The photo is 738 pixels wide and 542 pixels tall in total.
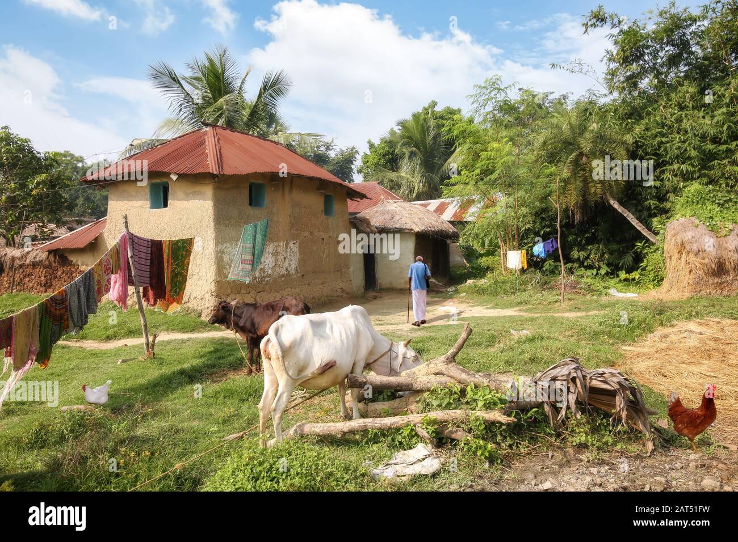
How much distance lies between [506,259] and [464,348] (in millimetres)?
10741

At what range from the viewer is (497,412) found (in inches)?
183

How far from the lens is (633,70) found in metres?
17.0

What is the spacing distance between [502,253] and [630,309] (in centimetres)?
773

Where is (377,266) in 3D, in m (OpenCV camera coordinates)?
(0.35, -0.18, 20.36)

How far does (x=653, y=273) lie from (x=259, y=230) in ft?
40.8

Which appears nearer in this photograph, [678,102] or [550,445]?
[550,445]

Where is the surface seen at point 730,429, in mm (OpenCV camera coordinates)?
(3971, 1744, 5230)

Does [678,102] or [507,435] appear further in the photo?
[678,102]

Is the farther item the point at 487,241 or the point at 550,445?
the point at 487,241

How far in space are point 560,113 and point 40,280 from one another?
17.8m

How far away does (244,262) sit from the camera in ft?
37.1

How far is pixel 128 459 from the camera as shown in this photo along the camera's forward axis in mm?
4641

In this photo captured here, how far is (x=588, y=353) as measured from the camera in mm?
7801

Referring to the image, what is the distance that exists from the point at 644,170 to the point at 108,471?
57.4ft

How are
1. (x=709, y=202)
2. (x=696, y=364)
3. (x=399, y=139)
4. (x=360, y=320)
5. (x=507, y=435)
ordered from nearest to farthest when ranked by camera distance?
(x=507, y=435), (x=360, y=320), (x=696, y=364), (x=709, y=202), (x=399, y=139)

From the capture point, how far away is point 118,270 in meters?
8.66

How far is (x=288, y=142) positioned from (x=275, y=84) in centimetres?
353

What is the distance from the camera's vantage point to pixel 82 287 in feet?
24.3

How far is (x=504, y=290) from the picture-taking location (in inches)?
635

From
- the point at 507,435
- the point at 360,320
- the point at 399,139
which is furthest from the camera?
the point at 399,139

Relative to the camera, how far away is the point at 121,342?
1063 centimetres
